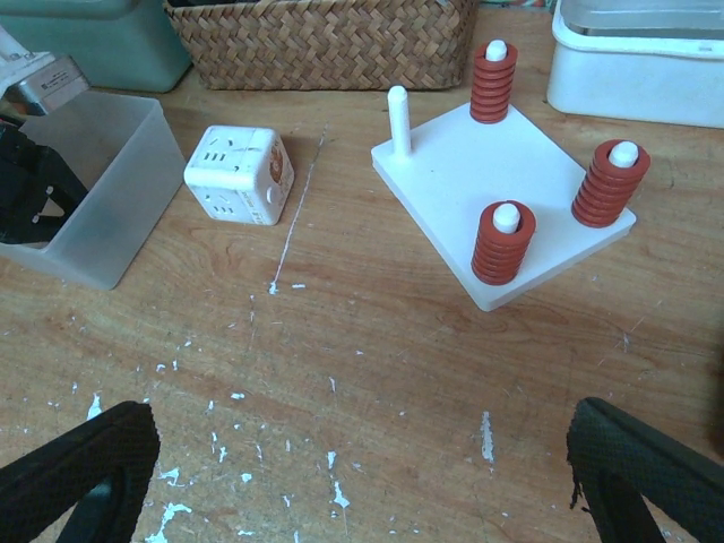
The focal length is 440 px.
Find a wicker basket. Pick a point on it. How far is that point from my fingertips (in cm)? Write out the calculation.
Where the fingertips would meet: at (362, 420), depth ~ 9.6 cm
Wicker basket: at (269, 44), depth ~ 37.8 cm
Forward = object depth - fingertip depth = 37.8 - 9.6 = 28.2 cm
Right of the fingertips ~ -7.7 cm
Down from the fingertips ~ -22.7 cm
Straight-line distance = sqrt(forward**2 + right**2 + down**2) = sqrt(28.2**2 + (-7.7)**2 + (-22.7)**2) = 37.0 cm
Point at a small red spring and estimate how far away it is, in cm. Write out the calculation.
Location: (609, 186)
Edges: (588, 173), (631, 195)
Span in the image = sqrt((631 - 588)**2 + (195 - 173)**2) = 48 px
True span ~ 2.8 cm
Depth = focal length * true span / span in the image = 440 * 2.8 / 48 = 25.7 cm
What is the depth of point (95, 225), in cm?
30.5
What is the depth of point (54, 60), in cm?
27.2
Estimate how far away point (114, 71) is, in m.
0.434
